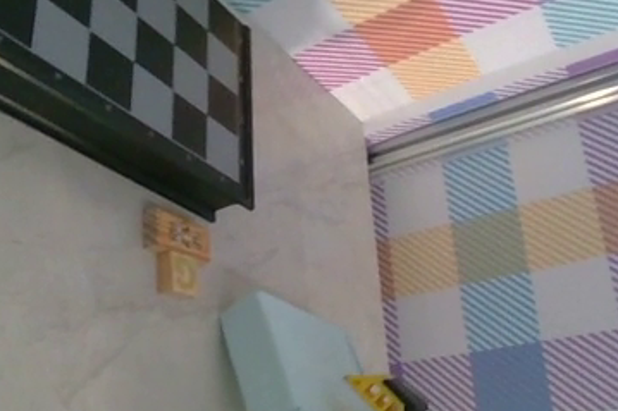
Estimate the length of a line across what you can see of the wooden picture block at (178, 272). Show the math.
True size ≈ 3.2 cm
Edge pixels: (178, 251), (178, 294)
Apparent size = 294 − 251 = 43 px
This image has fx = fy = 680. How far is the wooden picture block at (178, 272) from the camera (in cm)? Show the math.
Depth = focal length × true size / apparent size = 680 × 3.2 / 43 = 50.6 cm
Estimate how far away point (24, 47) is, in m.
0.374
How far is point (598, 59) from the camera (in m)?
0.801
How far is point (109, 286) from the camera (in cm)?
44.7
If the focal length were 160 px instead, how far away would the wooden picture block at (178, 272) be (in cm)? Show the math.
Depth = focal length × true size / apparent size = 160 × 3.2 / 43 = 11.9 cm
